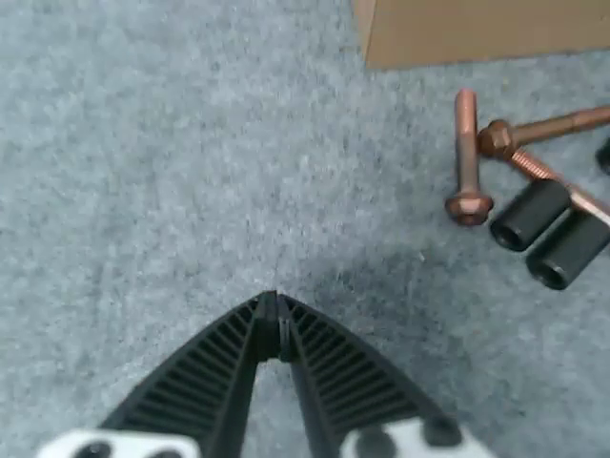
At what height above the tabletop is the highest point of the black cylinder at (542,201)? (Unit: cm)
about 1.7 cm

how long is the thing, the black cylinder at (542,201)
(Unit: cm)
about 3.8 cm

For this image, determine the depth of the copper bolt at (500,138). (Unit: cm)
about 20.4 cm

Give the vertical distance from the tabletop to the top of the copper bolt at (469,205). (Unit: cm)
about 1.7 cm

